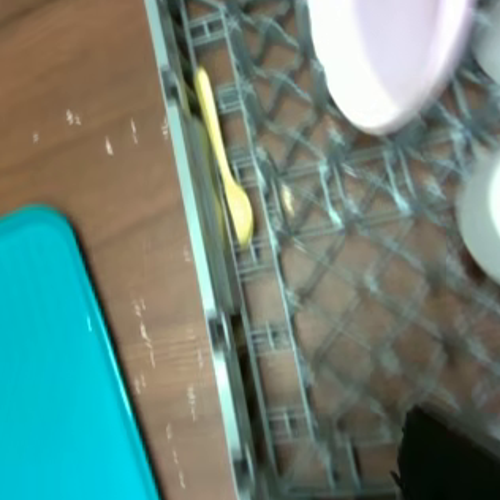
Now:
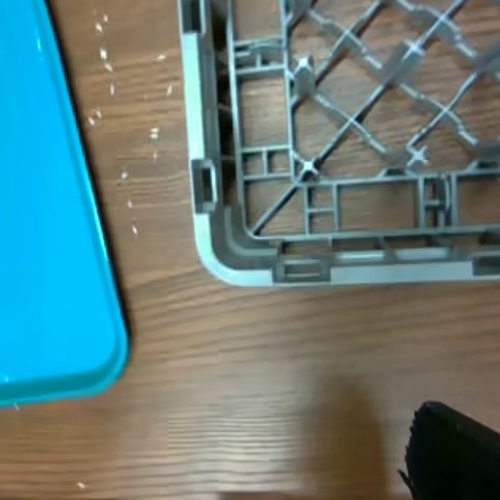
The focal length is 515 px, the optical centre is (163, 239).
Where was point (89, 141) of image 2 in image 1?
[137, 405]
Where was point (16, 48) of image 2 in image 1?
[72, 329]
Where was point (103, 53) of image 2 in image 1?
[143, 332]
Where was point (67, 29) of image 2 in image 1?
[113, 313]
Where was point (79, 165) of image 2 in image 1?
[130, 428]
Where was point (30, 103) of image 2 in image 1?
[85, 374]
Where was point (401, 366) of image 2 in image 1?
out of view
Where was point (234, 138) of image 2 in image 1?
[260, 406]
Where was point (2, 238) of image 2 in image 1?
[64, 493]
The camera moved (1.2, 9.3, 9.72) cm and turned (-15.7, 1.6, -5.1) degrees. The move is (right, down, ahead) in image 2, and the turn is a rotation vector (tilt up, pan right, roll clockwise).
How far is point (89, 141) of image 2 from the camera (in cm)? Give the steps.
Match in image 1: (137, 405)
Lens distortion: small
With the camera's turn undone = (137, 405) rotated by (15.7, -1.6, 5.1) degrees = (116, 255)
Shift in y = 255 − 141 = 114 px
Pixels from centre = 255 − 239 = 16 px
Depth = (focal length × move down − pixels from centre × move ahead) / shift = (515 × 9.3 − 16 × 9.72) / 114 = (4789.5 − 155.52) / 114 = 4633.98 / 114 = 40.6 cm
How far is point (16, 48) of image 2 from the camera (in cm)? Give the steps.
Match in image 1: (72, 329)
Lens distortion: small
With the camera's turn undone = (72, 329) rotated by (15.7, -1.6, 5.1) degrees = (56, 178)
Shift in y = 178 − 48 = 130 px
Pixels from centre = 178 − 239 = -61 px
Depth = (focal length × move down − pixels from centre × move ahead) / shift = (515 × 9.3 − (-61) × 9.72) / 130 = (4789.5 − (-592.92)) / 130 = 5382.42 / 130 = 41.4 cm
